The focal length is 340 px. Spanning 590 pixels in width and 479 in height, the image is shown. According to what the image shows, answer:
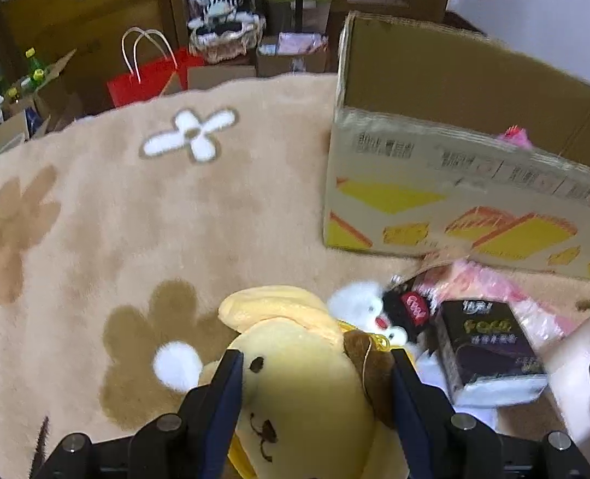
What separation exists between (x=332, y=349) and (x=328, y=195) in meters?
0.093

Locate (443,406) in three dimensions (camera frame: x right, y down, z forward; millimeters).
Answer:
(39, 43, 75)

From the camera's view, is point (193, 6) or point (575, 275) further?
point (193, 6)

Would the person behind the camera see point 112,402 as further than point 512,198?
Yes

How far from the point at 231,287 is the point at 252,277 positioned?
15 millimetres

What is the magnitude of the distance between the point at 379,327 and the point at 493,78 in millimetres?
225

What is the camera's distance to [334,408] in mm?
96

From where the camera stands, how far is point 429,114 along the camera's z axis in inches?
10.67

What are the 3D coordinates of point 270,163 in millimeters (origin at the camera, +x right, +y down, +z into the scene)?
(-21, -63, 272)

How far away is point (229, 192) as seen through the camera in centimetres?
25.8

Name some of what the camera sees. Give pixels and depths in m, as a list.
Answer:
- yellow dog plush (314, 421): 0.093 m
- dark tissue pack (483, 351): 0.133 m
- flower rug (75, 269): 0.222 m

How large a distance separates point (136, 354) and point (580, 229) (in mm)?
299

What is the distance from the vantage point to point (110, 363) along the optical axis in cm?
18.7

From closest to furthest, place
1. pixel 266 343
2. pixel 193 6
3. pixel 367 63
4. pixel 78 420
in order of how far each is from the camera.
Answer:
pixel 266 343 < pixel 78 420 < pixel 367 63 < pixel 193 6

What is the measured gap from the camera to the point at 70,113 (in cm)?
86.3

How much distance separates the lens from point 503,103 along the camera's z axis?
0.240 metres

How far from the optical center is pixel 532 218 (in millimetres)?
162

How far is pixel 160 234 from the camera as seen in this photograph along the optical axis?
0.238 metres
